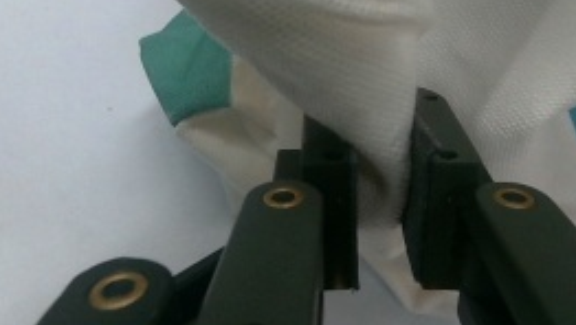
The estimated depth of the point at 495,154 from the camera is 5 inches.
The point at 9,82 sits 8 inches from the camera.
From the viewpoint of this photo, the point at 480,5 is 4 inches away.
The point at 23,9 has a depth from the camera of 9 inches.
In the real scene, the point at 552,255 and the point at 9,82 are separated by 8 inches, point to point.
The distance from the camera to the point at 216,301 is 2 inches.
